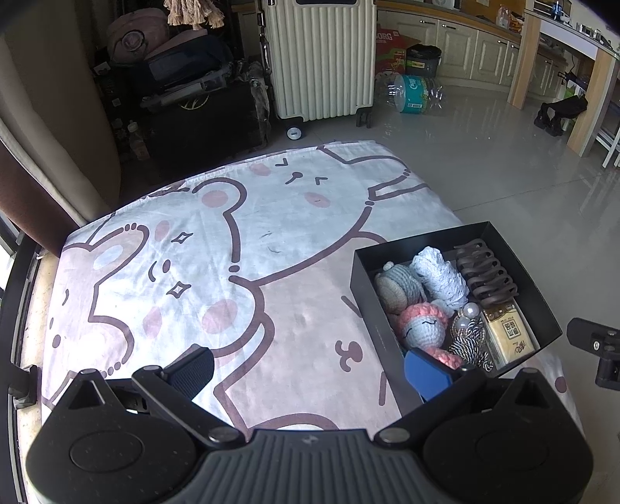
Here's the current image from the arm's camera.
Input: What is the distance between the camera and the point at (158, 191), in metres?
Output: roughly 0.485 m
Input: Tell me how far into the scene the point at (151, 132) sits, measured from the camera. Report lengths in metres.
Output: roughly 0.657 m
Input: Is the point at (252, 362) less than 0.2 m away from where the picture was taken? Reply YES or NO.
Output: NO
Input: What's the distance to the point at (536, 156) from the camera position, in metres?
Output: roughly 0.887 m
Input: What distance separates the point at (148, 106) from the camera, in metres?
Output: roughly 0.640 m
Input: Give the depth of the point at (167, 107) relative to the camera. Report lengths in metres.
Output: roughly 0.641 m
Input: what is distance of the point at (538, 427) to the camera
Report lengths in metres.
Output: roughly 0.051 m
